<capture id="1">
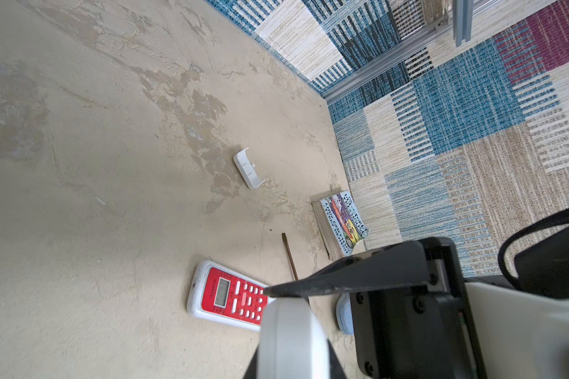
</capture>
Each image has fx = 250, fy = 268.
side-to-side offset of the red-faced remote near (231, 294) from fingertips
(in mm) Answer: 69 millimeters to the left, roughly.
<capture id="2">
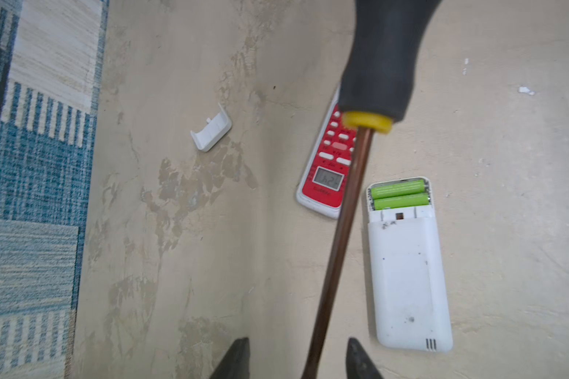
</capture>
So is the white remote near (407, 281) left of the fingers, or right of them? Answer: My answer: right.
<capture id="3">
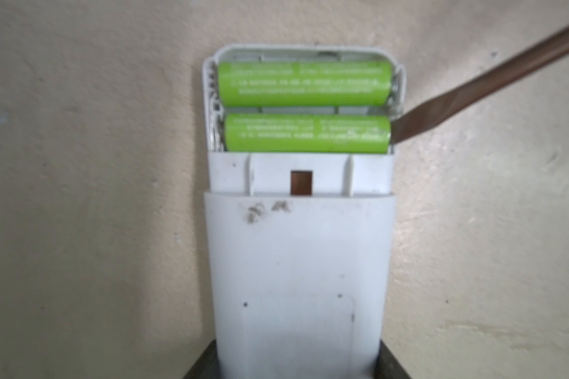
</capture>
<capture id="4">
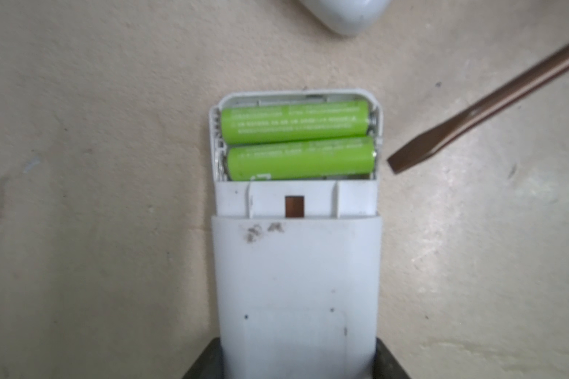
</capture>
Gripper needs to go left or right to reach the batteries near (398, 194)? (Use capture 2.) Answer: Right, judging by the image.
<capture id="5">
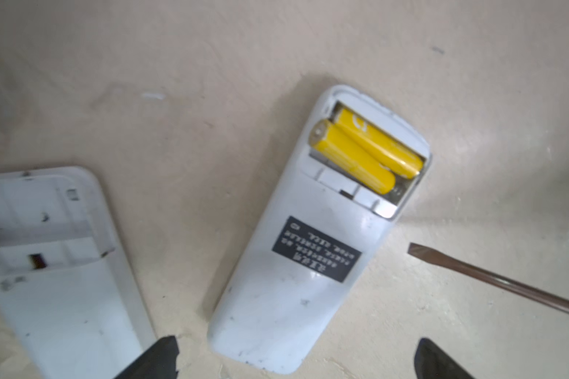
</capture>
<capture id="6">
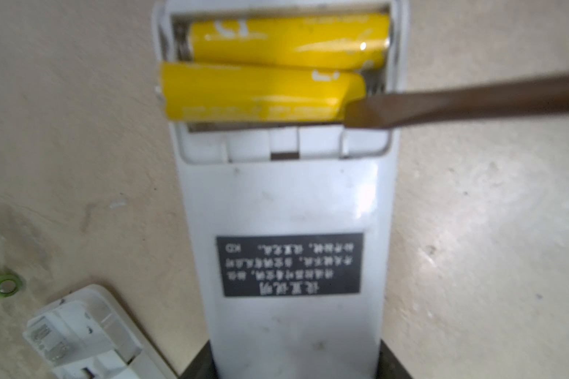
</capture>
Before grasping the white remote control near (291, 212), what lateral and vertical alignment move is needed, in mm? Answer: 0 millimeters to the left and 61 millimeters up in the end effector's frame.
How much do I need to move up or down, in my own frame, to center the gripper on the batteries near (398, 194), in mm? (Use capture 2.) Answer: Just 5 millimeters up.
